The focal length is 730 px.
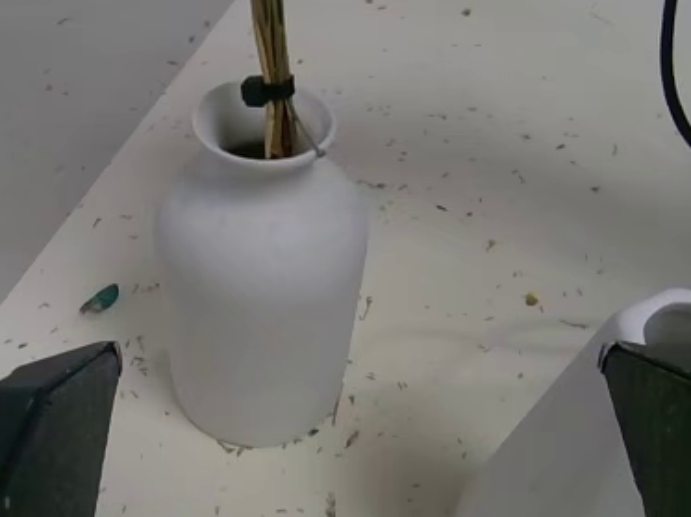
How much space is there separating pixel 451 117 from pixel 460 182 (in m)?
0.068

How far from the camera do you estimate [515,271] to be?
0.383 meters

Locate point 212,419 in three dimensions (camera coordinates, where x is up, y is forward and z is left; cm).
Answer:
(-6.4, 28.3, 5.3)

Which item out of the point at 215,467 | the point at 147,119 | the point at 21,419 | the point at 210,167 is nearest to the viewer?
the point at 21,419

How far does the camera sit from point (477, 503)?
0.712 ft

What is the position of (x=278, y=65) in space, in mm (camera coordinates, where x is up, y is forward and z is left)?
(55, 213, 19)

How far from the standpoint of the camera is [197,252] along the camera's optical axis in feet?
0.756

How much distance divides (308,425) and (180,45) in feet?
1.075

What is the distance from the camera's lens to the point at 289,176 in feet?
0.740

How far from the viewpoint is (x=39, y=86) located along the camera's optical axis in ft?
1.523

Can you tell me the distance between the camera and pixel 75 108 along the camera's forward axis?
45.0 cm

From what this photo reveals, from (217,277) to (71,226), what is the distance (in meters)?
0.175

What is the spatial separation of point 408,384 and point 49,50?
1.149ft

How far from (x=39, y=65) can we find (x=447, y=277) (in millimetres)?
309

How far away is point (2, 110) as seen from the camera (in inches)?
17.43

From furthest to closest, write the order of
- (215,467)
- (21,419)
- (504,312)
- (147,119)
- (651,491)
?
1. (147,119)
2. (504,312)
3. (215,467)
4. (651,491)
5. (21,419)

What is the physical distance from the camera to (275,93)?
8.53 inches

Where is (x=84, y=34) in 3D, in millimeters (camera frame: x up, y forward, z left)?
(159, 516, 185)

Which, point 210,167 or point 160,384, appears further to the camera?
point 160,384

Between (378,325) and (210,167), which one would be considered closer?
(210,167)

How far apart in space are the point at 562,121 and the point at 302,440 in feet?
0.977

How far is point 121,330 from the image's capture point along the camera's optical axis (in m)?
0.326

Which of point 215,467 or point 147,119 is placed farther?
point 147,119
